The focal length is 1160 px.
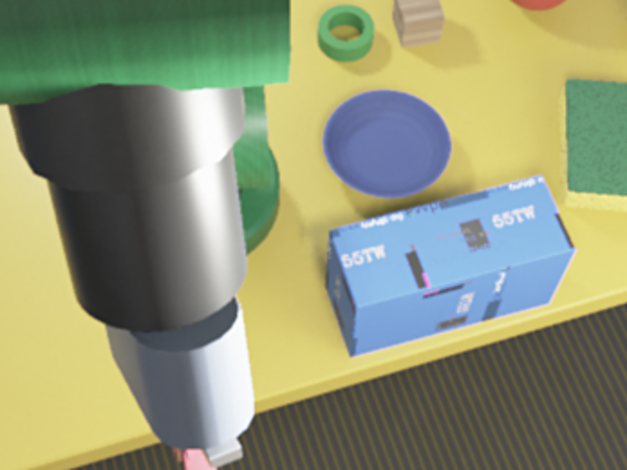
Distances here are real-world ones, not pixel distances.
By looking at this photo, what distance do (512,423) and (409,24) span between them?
1.015m

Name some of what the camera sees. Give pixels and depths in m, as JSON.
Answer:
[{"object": "box", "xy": [447, 264], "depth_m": 0.820}]

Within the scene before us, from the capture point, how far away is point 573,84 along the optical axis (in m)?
0.976

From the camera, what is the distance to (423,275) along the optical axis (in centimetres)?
81.6

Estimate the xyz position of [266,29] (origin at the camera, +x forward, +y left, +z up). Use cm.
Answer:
(32.4, 1.3, 5.7)

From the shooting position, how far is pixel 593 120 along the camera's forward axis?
0.959 meters

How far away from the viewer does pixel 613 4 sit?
1.053m

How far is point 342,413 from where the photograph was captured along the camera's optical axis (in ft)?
6.103

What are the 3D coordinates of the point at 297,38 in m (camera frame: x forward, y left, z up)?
(1.027, 0.015, 0.173)

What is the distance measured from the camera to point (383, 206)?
94.9cm

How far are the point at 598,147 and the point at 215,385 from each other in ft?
1.994

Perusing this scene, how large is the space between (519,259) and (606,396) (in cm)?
113.7

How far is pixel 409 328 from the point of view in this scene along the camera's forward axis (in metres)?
0.866

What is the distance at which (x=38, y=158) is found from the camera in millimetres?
366
